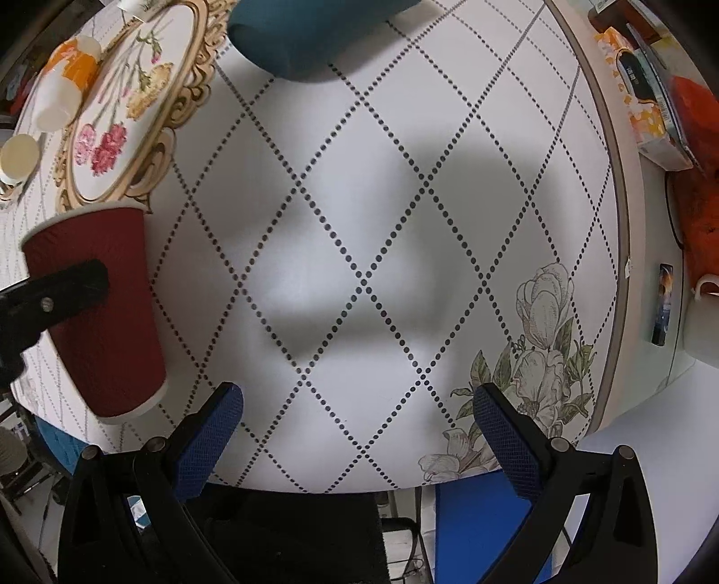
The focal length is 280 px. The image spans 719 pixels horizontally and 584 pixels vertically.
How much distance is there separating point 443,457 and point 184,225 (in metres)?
0.249

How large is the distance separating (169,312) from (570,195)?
0.305 metres

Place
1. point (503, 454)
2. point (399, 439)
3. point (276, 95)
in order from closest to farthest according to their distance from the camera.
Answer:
point (503, 454)
point (276, 95)
point (399, 439)

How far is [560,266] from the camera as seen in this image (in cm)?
16.2

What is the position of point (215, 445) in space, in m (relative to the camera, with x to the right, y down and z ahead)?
(-0.050, 0.050, 0.081)

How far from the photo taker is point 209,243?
0.153 meters

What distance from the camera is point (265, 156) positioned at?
0.473ft

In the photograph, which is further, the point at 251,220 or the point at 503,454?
the point at 251,220

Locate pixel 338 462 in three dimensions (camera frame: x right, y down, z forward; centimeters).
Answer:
(-1.4, 11.6, 18.3)

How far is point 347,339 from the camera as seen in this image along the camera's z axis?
165 millimetres

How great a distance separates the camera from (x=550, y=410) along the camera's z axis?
0.604ft

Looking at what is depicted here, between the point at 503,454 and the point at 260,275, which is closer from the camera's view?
the point at 503,454

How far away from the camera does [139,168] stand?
137 mm

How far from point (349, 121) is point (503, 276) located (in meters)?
0.138

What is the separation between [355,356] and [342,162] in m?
0.117

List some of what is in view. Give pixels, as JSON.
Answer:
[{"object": "white mug", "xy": [703, 314]}]

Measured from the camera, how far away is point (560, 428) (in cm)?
18.9

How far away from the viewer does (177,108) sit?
132mm
